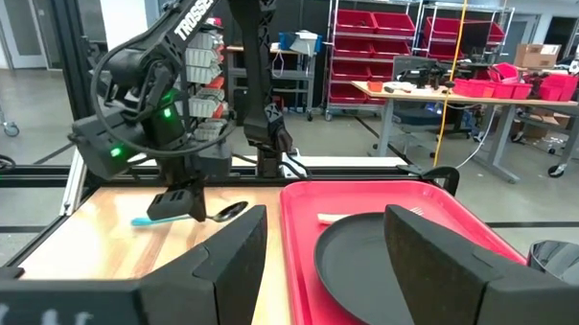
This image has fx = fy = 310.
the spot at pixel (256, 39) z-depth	0.54 m
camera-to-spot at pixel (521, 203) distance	2.20 m
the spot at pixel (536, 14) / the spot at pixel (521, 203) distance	3.54 m
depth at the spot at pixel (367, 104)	3.66 m
